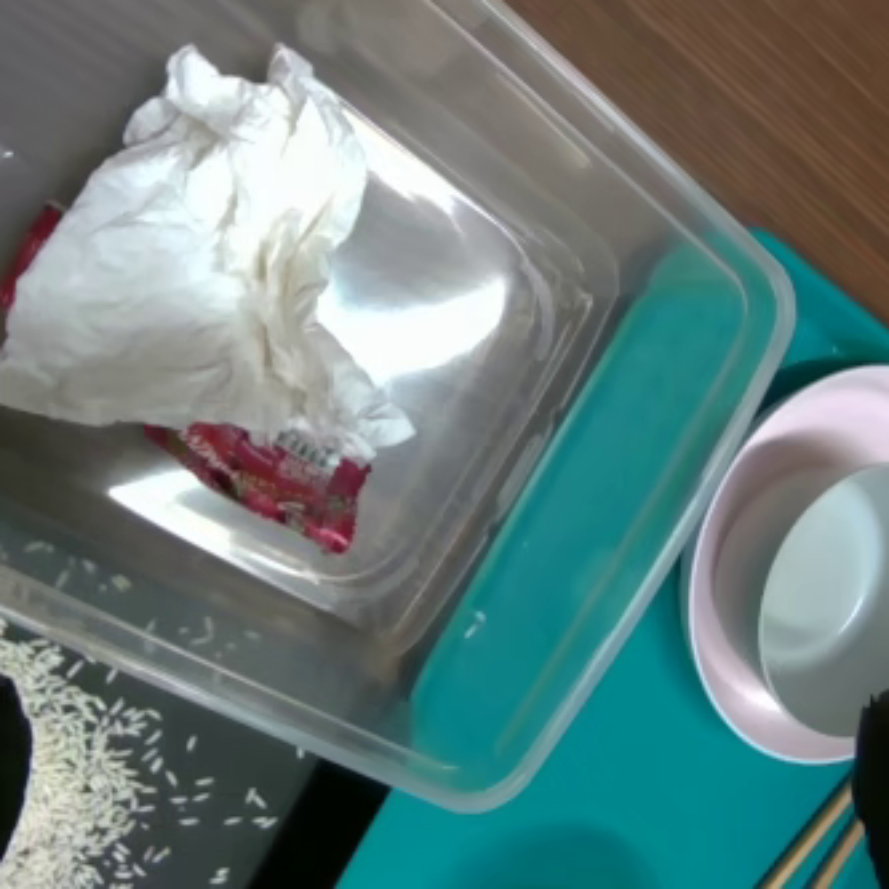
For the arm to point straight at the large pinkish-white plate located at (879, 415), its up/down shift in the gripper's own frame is 10.2 cm down.
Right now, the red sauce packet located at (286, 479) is 19.2 cm from the gripper tips.
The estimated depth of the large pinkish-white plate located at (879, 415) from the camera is 39.8 cm.
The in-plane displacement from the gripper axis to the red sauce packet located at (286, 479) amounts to 5.1 cm left and 6.9 cm down.
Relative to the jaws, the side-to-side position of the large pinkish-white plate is 20.0 cm right.
